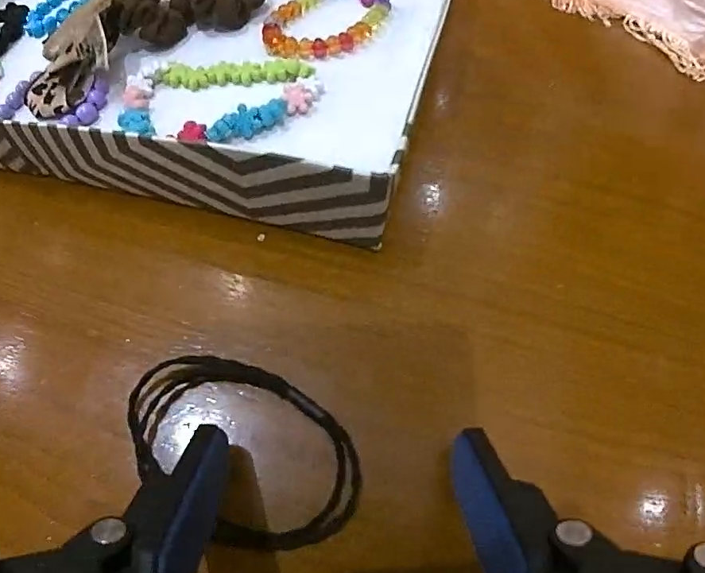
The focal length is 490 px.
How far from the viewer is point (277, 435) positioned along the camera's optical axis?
12.8 centimetres

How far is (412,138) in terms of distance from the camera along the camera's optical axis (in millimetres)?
186

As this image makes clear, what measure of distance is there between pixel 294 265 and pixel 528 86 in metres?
0.147

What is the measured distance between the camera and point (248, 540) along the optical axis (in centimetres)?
11.3

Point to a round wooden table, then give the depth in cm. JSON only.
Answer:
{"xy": [594, 284], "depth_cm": 15.5}

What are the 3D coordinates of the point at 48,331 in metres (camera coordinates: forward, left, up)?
(0.140, 0.102, -0.014)

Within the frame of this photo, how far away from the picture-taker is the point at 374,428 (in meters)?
0.130

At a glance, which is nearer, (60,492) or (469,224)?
(60,492)

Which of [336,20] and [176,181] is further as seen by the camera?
[336,20]

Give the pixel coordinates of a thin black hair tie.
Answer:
[245,451]

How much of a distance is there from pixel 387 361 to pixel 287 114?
10.8 cm

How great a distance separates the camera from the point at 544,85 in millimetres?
211

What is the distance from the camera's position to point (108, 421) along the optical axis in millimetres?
127

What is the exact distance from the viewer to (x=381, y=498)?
12.0 centimetres

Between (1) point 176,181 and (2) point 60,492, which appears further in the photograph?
(1) point 176,181

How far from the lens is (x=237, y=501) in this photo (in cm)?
11.8

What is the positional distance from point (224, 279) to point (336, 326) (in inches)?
1.55

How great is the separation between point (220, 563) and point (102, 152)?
13.2 centimetres

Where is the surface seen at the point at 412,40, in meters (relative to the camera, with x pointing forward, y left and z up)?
(0.216, -0.030, 0.120)

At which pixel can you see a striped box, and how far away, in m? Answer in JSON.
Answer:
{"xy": [214, 172], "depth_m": 0.140}
